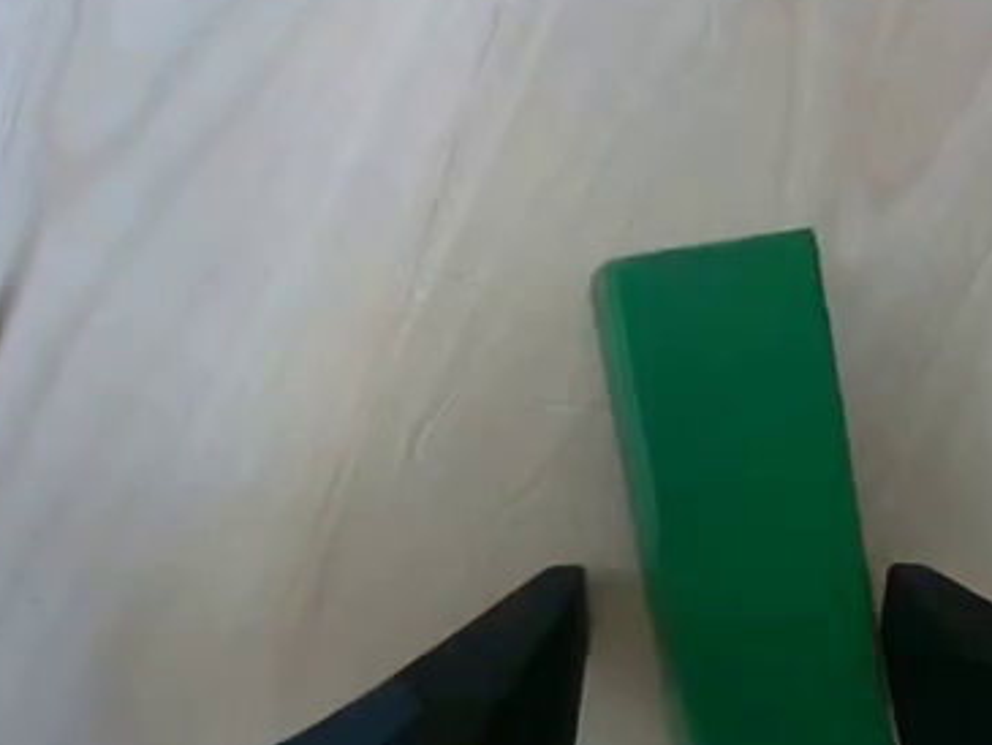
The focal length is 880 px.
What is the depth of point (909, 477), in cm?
11.4
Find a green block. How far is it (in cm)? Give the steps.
Position in the image: (716, 349)
Edges: (646, 583), (860, 547)
Size in pixels = sqrt((860 - 646)^2 + (583 - 547)^2) = 217 px
Actual size ≈ 2.4 cm
Depth = focal length * actual size / size in pixels = 880 * 2.4 / 217 = 9.7 cm
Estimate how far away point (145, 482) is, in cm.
9.9
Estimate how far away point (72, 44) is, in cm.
9.4
